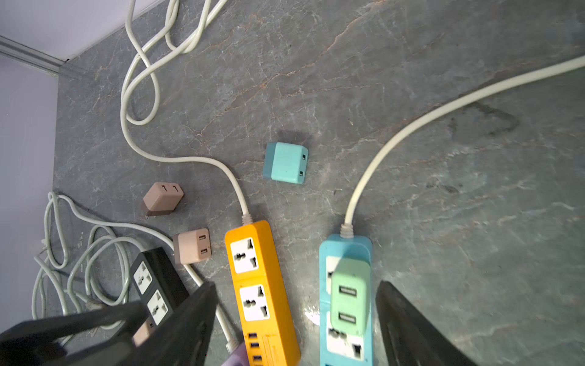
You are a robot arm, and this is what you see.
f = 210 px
Suppose the gripper doesn't move. Would the teal plug at (352, 273) need to move left to come in line with it? Write 1 for yes and 0 for no. 1
In the frame, which way do you look from the teal adapter at (287, 156) to find the blue power strip at (354, 248): down or up? down
In comparison to the teal adapter at (287, 156), how is the teal plug at (352, 273) placed relative to the camera: closer or farther? closer
Moving the gripper 0.033m ahead, are its fingertips left short of the blue power strip at (354, 248)? Write 1 for yes and 0 for no. 1
Based on this photo, does the end effector appear left of the blue power strip at (354, 248)? Write 1 for yes and 0 for no. 1
